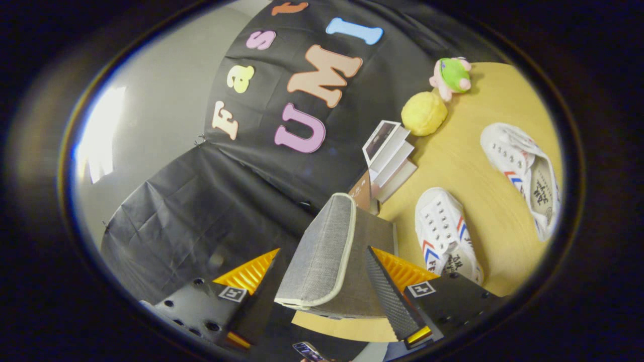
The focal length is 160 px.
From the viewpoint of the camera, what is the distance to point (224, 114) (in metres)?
1.080

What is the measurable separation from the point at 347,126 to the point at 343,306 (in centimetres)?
97.8

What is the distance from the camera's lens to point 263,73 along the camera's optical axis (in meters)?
0.783

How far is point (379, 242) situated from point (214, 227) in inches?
36.87

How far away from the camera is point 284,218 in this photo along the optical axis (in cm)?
111.0

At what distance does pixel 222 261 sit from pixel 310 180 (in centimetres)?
88.9

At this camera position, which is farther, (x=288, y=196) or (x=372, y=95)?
(x=288, y=196)

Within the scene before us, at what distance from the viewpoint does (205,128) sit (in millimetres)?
1233

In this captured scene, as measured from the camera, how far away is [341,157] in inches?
42.27

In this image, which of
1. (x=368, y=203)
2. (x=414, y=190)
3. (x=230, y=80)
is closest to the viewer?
(x=414, y=190)

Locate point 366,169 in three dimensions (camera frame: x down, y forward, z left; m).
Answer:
(-0.140, 1.075, -0.269)

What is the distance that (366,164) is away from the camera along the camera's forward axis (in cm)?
105.3

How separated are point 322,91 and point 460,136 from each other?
80.3 centimetres

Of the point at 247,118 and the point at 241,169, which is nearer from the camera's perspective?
the point at 247,118

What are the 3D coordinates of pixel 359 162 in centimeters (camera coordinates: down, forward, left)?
(-19.0, 105.8, -22.1)

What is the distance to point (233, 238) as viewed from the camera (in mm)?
827

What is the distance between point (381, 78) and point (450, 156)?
67.6 cm

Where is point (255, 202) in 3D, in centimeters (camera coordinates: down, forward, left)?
(12.5, 108.8, 49.7)

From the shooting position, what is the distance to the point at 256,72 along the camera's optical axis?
0.786 m

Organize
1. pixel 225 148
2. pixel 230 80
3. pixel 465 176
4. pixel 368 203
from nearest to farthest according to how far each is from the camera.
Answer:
pixel 465 176
pixel 368 203
pixel 230 80
pixel 225 148

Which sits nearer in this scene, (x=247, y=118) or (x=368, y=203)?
(x=368, y=203)

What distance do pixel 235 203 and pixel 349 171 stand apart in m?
0.828

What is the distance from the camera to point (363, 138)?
0.952 meters
